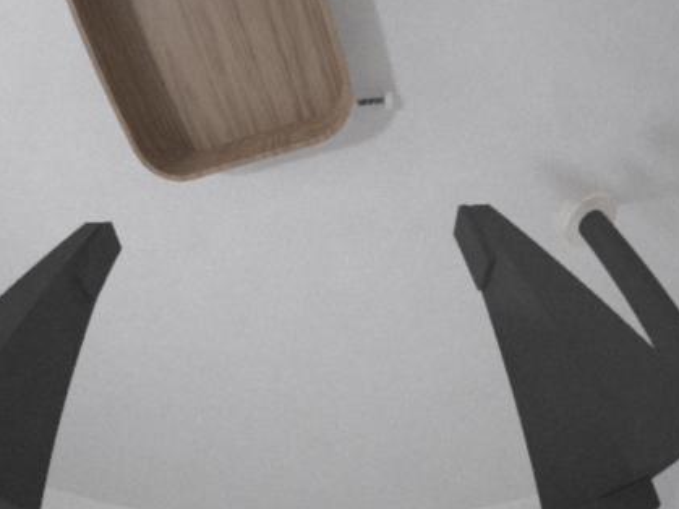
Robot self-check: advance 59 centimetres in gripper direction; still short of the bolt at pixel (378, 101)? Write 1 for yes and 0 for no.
0
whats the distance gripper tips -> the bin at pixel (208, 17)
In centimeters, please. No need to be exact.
32 centimetres.
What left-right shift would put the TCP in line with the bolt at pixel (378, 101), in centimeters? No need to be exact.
7 centimetres to the right.
